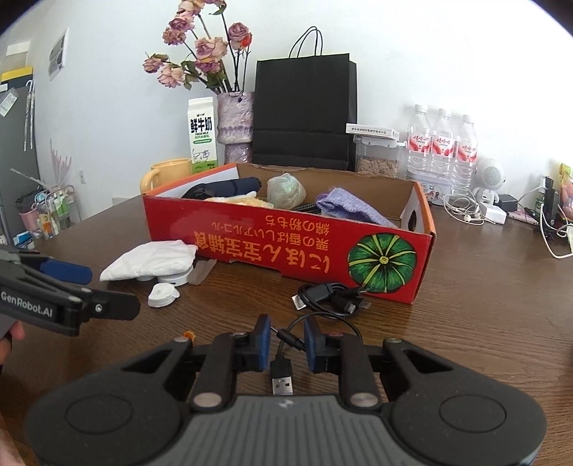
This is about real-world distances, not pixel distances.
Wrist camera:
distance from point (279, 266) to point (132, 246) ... 22.8cm
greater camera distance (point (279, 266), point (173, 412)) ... point (279, 266)
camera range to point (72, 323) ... 9.7cm
